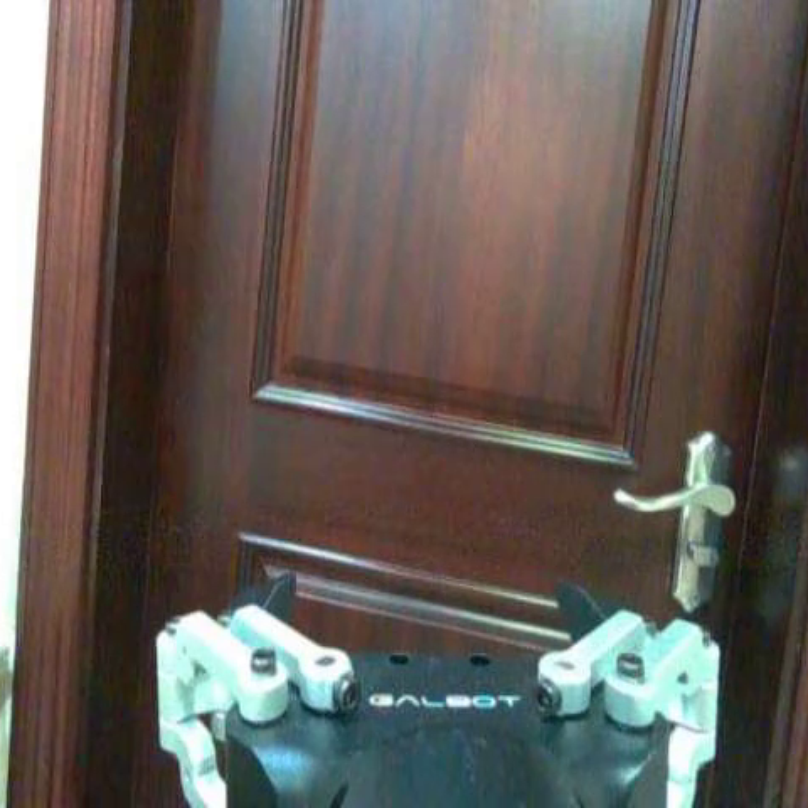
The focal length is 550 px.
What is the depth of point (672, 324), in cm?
58.0
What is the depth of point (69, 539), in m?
0.543
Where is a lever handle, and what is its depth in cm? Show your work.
Position in the image: (716, 497)
Endpoints: (615, 499), (734, 499)
Apparent size = 734 - 615 = 119 px
True size: about 11.5 cm
Distance = focal length * true size / apparent size = 550 * 11.5 / 119 = 53.2 cm
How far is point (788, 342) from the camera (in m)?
0.530
